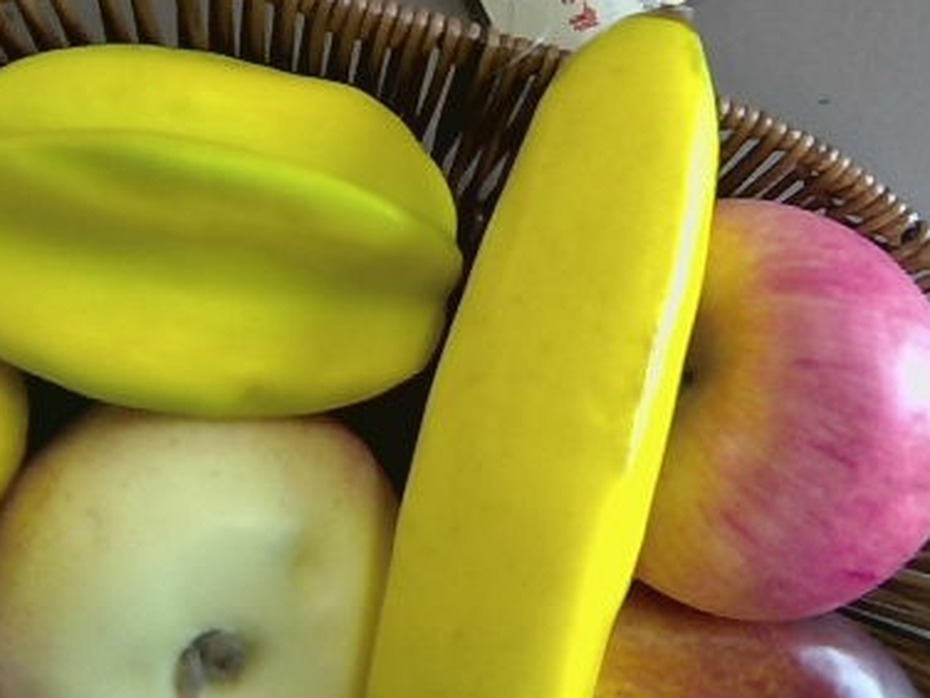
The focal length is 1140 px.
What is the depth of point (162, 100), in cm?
20.4
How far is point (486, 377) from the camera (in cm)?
18.0
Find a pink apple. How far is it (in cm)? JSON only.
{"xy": [812, 471], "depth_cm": 20.1}
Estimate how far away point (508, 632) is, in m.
0.17
